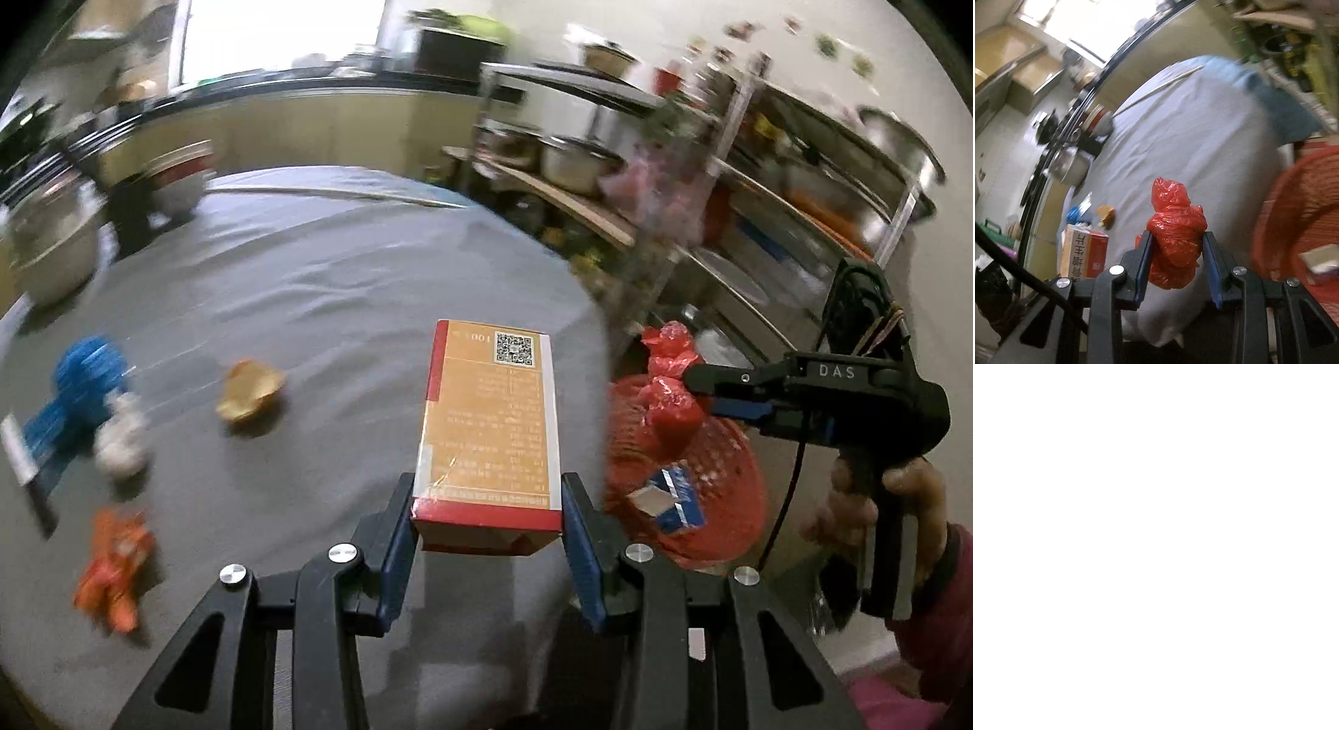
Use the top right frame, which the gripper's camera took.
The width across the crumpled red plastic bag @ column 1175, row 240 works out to 34 millimetres.
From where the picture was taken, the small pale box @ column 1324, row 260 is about 172 millimetres away.
